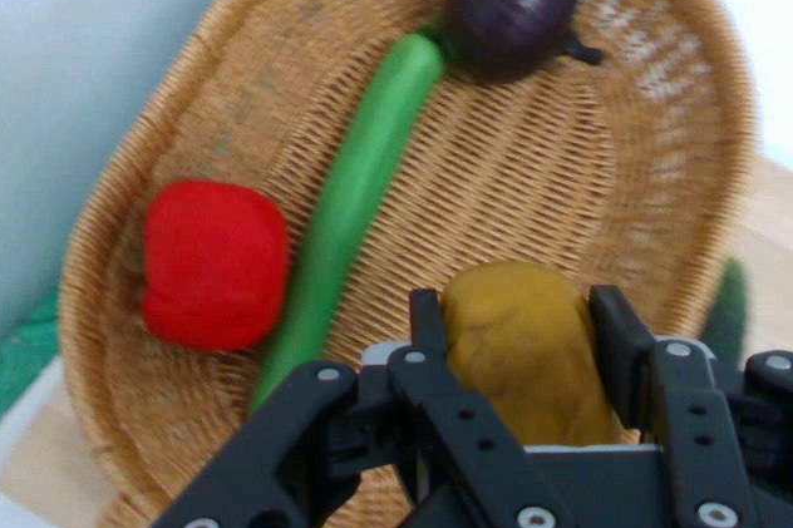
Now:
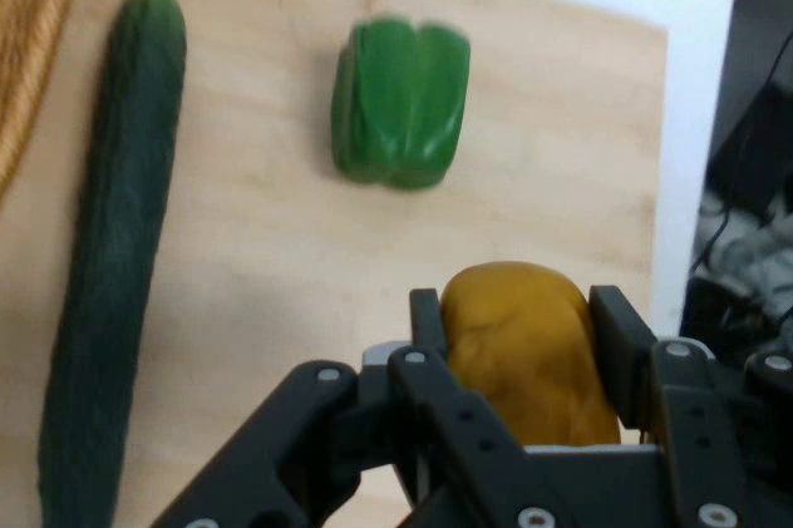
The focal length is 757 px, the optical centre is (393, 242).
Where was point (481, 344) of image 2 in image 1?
moved
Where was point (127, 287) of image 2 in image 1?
out of view
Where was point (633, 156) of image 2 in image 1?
out of view
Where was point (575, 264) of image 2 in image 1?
out of view
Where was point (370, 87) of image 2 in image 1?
out of view
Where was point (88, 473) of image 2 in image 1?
out of view
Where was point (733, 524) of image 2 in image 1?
on the gripper
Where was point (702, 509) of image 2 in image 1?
on the gripper
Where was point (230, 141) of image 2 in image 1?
hidden
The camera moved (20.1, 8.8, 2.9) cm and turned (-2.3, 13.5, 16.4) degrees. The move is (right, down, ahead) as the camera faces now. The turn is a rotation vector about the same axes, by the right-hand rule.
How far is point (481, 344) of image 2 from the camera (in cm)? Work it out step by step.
Match in image 1: it moved, so can't triangulate
Depth ≈ 17.4 cm
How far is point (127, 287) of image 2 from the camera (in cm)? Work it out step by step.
Match in image 1: out of view, so can't triangulate
Depth ≈ 34.5 cm
